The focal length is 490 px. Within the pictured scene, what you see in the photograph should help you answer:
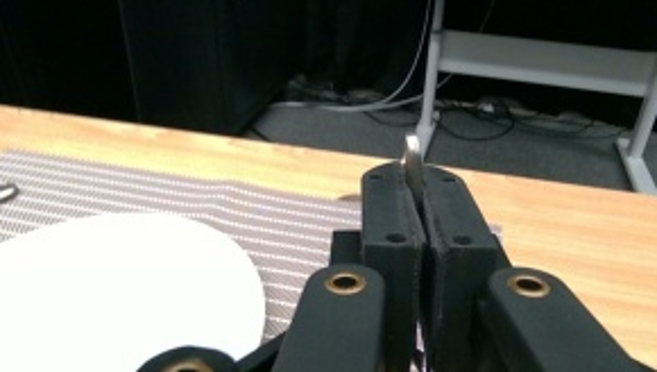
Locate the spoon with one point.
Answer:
[411, 157]

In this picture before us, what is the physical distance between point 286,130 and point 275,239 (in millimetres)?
1523

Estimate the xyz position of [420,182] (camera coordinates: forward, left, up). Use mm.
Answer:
(96, -18, 1)

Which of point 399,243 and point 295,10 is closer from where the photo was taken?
point 399,243

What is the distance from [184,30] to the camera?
146.4 cm

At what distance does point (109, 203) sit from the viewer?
0.400 m

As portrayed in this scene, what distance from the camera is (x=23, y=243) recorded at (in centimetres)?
33.3

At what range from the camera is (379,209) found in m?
0.086

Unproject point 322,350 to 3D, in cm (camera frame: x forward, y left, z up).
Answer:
(5.8, 0.1, -1.9)

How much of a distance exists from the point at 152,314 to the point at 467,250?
0.858 feet

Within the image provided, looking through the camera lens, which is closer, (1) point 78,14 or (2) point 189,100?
(1) point 78,14

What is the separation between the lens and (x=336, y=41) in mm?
2046

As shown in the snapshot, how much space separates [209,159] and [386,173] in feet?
1.213

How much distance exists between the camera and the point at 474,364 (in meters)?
0.078

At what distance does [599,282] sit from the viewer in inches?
12.23

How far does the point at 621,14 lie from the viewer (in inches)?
61.18

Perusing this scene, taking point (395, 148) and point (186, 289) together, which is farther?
point (395, 148)
